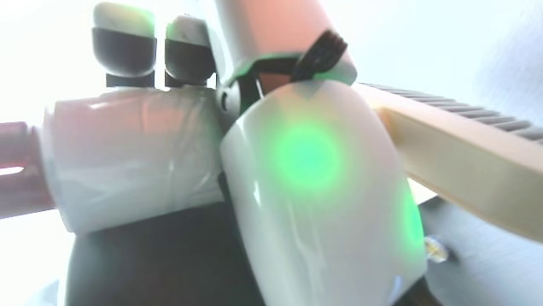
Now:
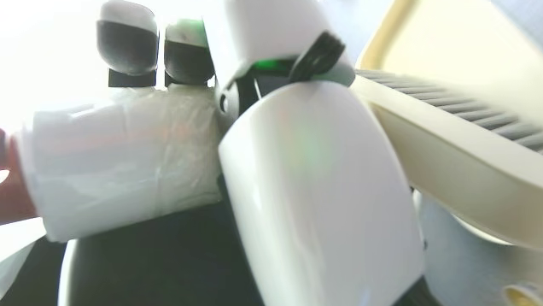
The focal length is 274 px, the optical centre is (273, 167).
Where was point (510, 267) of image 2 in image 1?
[427, 225]
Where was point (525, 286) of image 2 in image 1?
[434, 235]
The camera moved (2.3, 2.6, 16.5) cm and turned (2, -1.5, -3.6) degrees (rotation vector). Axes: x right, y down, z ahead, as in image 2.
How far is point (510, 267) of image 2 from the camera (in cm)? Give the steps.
In image 1: (427, 225)
Lens distortion: too large to triangulate
Estimated depth: about 23.7 cm
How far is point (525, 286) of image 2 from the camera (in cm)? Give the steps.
In image 1: (434, 235)
Lens distortion: too large to triangulate
Estimated depth: about 22.3 cm
